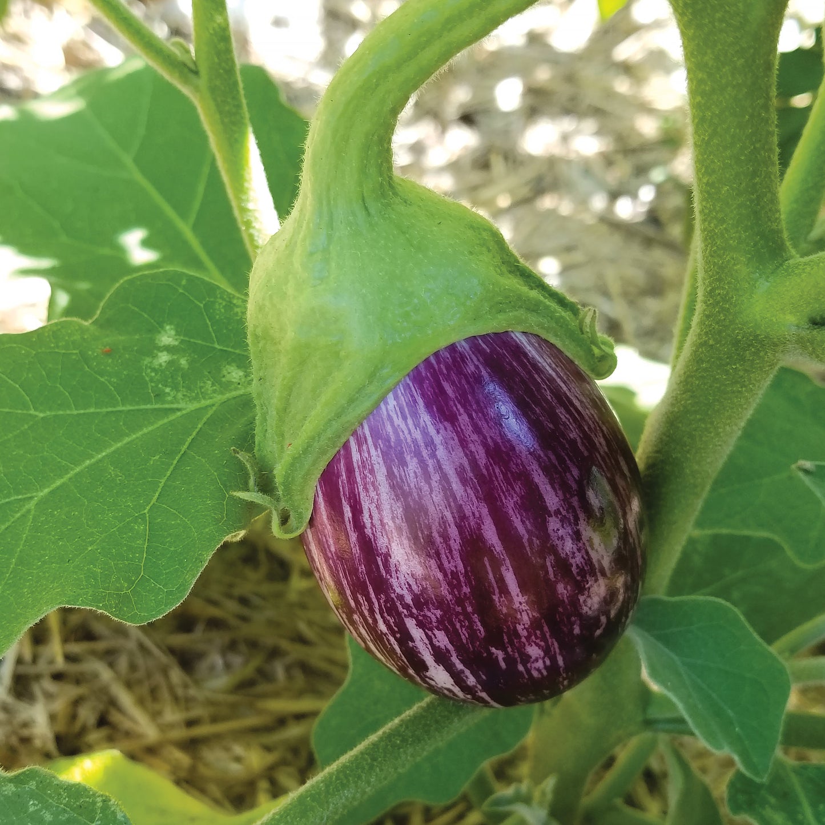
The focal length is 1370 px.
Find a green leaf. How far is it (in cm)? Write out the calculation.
Pixel: (715, 675)
Edge pixels: (654, 596), (774, 751)
Apparent size = sqrt((774 - 654)**2 + (751 - 596)**2) = 196 px
Actual size ~ 4.8 cm
Depth = focal length * actual size / apparent size = 1370 * 4.8 / 196 = 33.6 cm
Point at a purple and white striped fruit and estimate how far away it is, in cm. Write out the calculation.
Pixel: (483, 524)
Edge pixels: (466, 699), (506, 333)
Apparent size = sqrt((506 - 466)**2 + (699 - 333)**2) = 368 px
Actual size ~ 8.1 cm
Depth = focal length * actual size / apparent size = 1370 * 8.1 / 368 = 30.2 cm
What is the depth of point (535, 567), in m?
0.302
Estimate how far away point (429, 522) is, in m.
0.294
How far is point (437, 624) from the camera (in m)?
0.305
